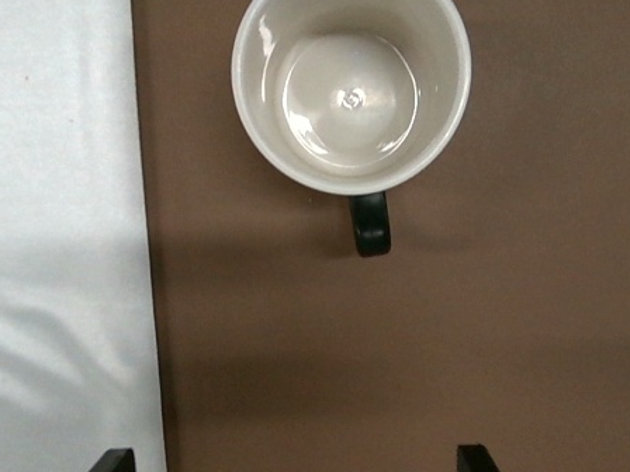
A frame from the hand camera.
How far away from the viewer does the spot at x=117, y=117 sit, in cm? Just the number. 31.0
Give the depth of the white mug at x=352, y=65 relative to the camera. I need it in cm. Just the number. 29.9
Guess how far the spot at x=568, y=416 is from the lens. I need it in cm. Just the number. 31.4
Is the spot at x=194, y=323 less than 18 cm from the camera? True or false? false
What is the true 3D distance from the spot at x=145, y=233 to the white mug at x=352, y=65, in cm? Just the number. 15.0
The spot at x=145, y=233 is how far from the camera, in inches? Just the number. 12.5
